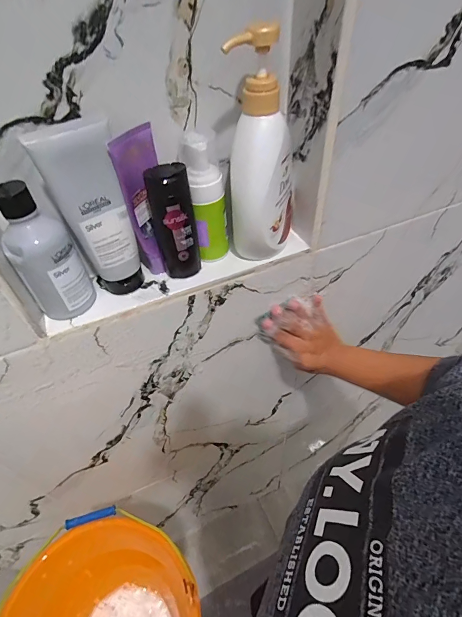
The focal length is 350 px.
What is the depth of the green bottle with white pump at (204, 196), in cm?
40.3
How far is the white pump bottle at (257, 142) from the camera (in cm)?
37.2
